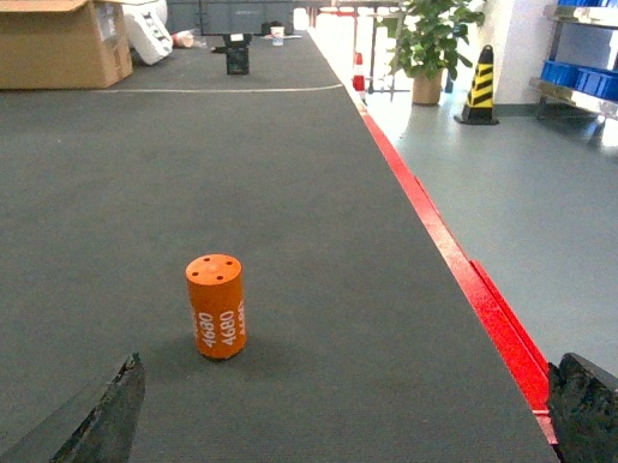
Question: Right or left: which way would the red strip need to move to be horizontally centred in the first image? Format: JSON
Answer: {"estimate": "left"}

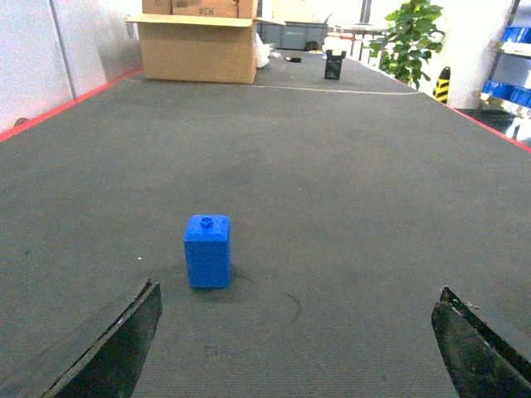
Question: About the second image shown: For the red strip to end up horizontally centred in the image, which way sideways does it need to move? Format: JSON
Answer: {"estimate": "right"}

